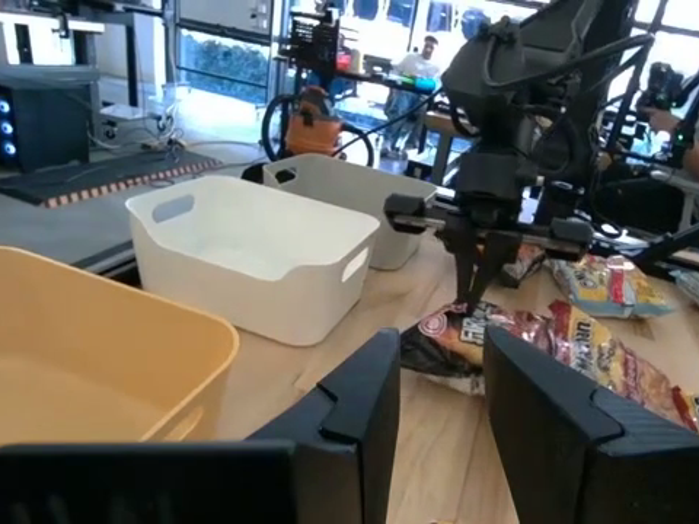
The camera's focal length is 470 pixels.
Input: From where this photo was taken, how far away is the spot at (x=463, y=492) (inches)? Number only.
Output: 11.1
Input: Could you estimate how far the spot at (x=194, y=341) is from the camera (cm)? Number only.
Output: 28.6
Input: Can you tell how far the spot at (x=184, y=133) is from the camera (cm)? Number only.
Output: 394.8
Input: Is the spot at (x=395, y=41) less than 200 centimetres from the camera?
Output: No
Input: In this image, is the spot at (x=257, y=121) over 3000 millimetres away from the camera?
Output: Yes
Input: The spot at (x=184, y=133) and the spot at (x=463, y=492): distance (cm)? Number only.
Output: 409.6
